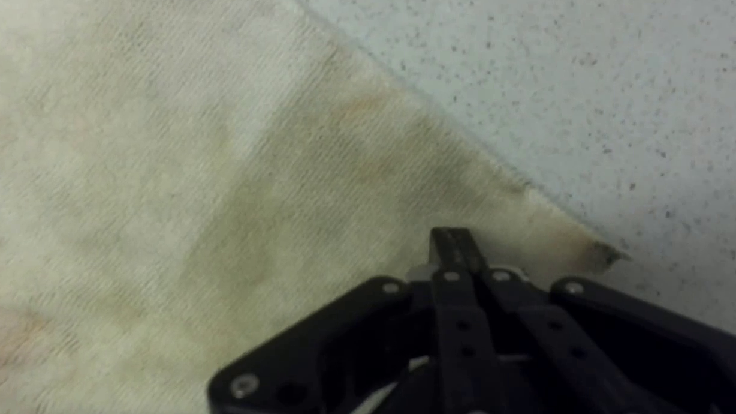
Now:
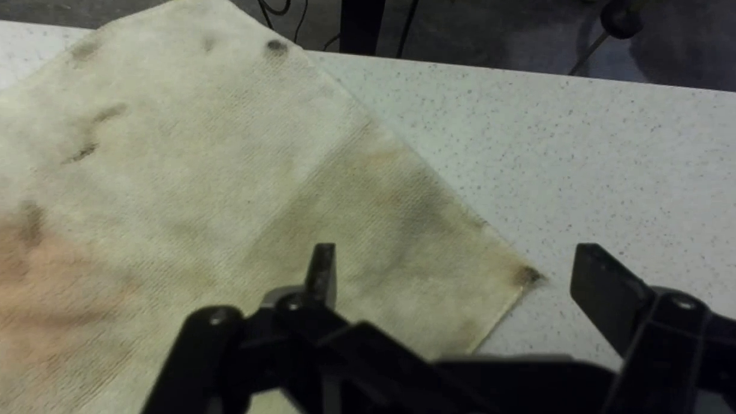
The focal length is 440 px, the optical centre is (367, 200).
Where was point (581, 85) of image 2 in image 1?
out of view
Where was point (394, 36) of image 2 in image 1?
out of view
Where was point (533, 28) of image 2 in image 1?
out of view
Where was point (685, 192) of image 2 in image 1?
out of view
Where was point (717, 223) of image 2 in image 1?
out of view
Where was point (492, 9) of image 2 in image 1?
out of view
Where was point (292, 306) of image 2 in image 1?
on the gripper
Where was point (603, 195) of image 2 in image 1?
out of view
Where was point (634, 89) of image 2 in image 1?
out of view
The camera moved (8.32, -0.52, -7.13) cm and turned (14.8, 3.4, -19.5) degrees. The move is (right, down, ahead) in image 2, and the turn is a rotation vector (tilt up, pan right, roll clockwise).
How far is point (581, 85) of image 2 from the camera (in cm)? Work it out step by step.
Match in image 1: out of view, so can't triangulate
Depth ≈ 27.8 cm
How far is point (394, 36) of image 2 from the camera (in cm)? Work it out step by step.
Match in image 1: out of view, so can't triangulate
Depth ≈ 120.9 cm
